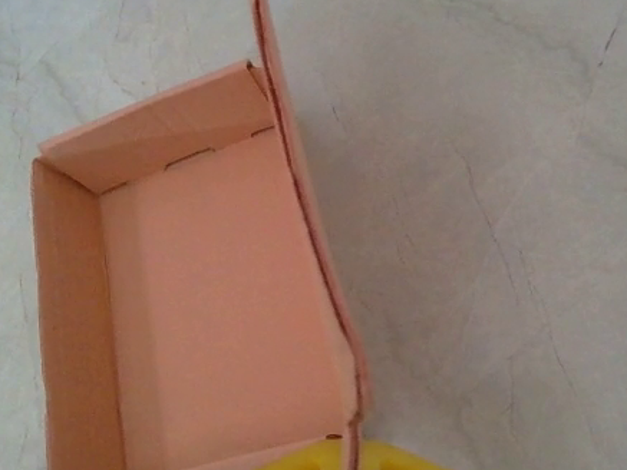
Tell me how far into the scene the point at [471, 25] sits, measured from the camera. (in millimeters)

That's 245 millimeters.

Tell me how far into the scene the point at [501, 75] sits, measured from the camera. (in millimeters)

That's 233 millimeters.

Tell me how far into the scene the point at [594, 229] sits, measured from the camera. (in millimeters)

That's 202 millimeters.

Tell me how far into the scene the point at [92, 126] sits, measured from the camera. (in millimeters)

That's 238 millimeters.

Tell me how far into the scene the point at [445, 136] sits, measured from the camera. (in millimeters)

That's 234 millimeters.

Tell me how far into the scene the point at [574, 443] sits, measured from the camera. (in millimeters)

That's 184 millimeters.

